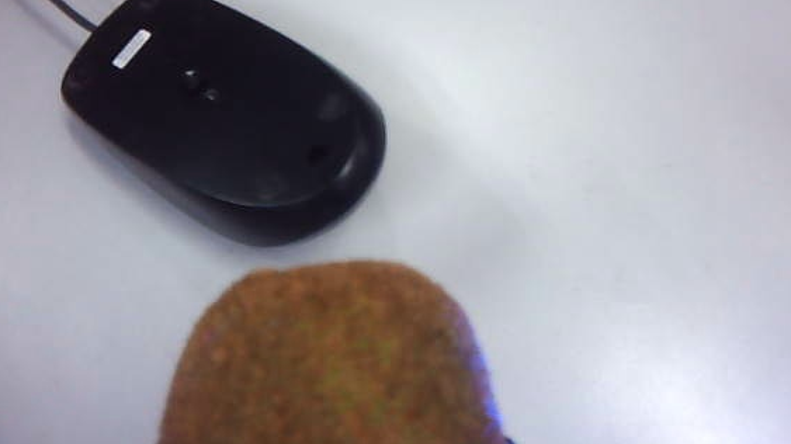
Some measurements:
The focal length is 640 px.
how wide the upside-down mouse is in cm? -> The upside-down mouse: about 5.1cm.
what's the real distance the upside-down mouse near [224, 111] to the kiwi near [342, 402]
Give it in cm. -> Around 11.6cm.
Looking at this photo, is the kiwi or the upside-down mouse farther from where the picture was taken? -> That's the upside-down mouse.
